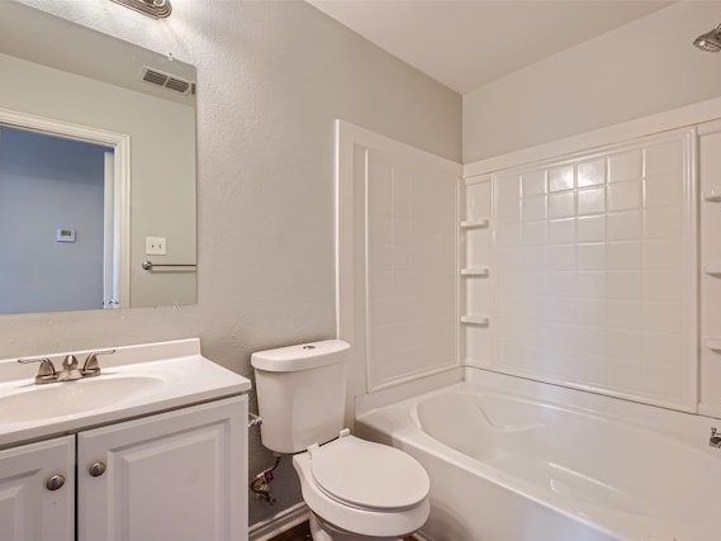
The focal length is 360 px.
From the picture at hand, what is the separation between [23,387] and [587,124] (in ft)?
8.56

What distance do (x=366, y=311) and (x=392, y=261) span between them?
1.08 feet

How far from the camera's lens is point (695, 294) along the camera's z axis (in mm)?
1604

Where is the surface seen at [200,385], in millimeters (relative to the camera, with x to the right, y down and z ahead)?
(-442, 320, 1013)

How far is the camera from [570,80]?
2014 millimetres

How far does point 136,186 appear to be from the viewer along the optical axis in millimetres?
1310

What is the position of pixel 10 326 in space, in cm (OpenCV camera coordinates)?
(-102, 16, 108)

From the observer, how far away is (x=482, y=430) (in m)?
2.11

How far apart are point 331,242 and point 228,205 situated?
522mm

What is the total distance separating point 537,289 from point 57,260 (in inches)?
88.1

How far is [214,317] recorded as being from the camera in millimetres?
1443

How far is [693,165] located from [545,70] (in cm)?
95

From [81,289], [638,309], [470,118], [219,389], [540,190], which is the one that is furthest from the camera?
[470,118]

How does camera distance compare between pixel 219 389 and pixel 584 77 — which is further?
pixel 584 77

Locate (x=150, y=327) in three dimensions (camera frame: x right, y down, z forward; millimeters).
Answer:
(-742, 202, 1293)

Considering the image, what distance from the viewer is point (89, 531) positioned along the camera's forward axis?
2.67ft

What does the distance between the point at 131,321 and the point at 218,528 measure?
0.72 m

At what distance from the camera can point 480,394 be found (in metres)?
2.20

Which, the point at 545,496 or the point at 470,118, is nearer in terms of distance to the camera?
the point at 545,496

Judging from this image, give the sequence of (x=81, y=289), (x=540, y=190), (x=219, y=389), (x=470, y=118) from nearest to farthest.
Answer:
1. (x=219, y=389)
2. (x=81, y=289)
3. (x=540, y=190)
4. (x=470, y=118)

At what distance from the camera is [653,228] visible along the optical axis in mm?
1732

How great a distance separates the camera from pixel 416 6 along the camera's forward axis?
1720 millimetres

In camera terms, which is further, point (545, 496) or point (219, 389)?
point (545, 496)
